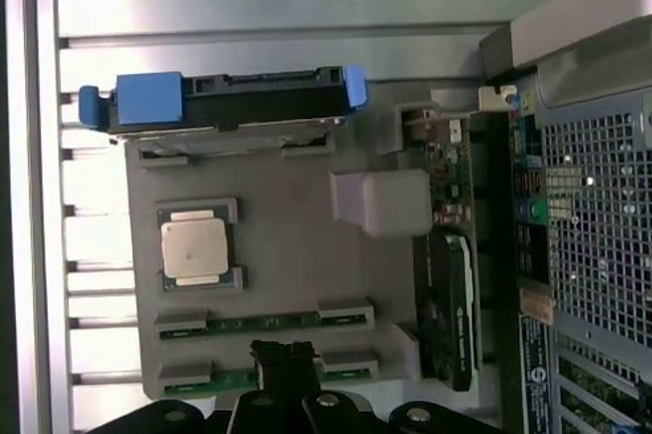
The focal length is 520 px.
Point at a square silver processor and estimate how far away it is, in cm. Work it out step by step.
Pixel: (194, 234)
Edge pixels: (192, 212), (197, 283)
Apparent span = √((197 - 192)² + (283 - 212)²) = 71 px
Physical span ≈ 4.8 cm
Depth = focal length × physical span / apparent span = 520 × 4.8 / 71 = 35.2 cm
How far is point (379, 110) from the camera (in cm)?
37.0
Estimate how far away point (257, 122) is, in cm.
21.8
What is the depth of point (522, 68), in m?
0.320
